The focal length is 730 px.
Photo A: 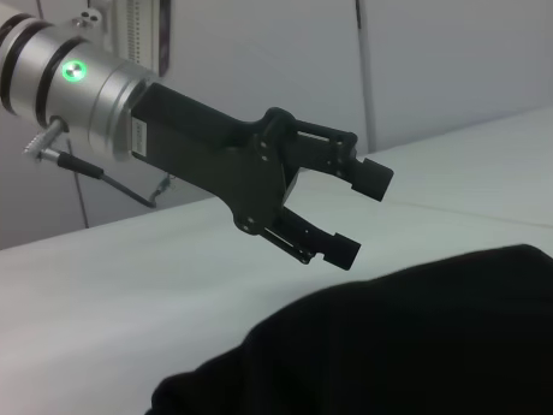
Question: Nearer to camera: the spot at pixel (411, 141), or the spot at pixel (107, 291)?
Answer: Should be the spot at pixel (107, 291).

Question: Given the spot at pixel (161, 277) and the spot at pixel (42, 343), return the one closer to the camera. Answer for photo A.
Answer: The spot at pixel (42, 343) is in front.

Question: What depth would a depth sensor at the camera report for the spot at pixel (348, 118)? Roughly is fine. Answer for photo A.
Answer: 1.03 m or so.

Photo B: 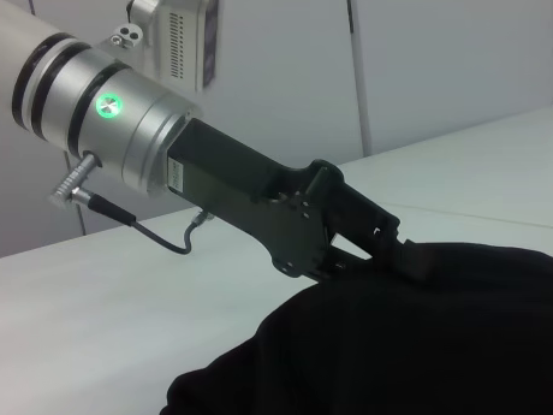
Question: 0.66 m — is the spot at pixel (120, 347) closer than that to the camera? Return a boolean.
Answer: true

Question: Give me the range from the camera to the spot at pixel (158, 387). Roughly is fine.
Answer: Somewhere near 0.41 m.

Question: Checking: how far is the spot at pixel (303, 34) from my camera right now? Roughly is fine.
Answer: Maybe 0.98 m.

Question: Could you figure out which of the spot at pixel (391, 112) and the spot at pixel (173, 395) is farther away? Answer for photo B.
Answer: That would be the spot at pixel (391, 112).

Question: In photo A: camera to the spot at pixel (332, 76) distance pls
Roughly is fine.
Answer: Approximately 1.01 m.

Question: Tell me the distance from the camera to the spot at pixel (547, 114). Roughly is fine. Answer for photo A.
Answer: Roughly 1.12 m.

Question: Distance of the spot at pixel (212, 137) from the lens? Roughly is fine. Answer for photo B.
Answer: About 0.37 m from the camera.

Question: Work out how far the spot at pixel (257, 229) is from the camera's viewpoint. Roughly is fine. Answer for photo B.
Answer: It's roughly 0.37 m from the lens.

